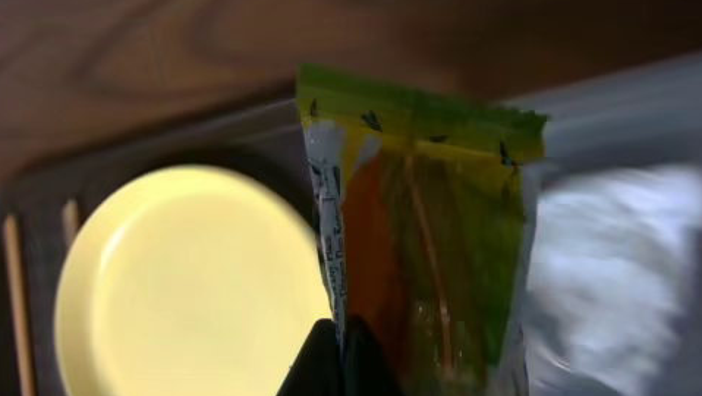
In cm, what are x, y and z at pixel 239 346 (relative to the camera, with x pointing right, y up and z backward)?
(-6.3, -8.4, -26.9)

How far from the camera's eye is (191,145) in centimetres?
27.7

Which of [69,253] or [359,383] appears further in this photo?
[69,253]

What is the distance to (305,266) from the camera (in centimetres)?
24.9

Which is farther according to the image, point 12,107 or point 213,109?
point 12,107

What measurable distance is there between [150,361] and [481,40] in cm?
26.2

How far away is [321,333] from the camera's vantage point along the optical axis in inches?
3.43

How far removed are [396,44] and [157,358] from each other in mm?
229

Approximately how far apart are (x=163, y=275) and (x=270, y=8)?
16.9 cm

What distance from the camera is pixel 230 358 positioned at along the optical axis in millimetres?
271

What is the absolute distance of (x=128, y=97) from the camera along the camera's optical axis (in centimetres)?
29.4

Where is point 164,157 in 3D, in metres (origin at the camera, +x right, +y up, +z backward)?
(-0.113, 0.024, -0.282)

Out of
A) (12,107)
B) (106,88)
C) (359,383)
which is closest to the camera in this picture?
(359,383)

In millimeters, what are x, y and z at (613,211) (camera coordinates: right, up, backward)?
(113, -6, -210)

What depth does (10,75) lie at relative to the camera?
0.320m

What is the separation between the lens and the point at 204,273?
0.274 metres

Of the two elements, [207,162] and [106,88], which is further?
[106,88]

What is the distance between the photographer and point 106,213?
27.3 centimetres

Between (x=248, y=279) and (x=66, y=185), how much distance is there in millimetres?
143

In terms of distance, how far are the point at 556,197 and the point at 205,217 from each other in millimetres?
182

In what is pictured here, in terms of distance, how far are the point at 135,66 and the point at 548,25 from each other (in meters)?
0.240

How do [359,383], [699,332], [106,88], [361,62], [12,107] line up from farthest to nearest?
[12,107]
[106,88]
[361,62]
[699,332]
[359,383]

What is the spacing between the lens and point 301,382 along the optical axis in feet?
0.231
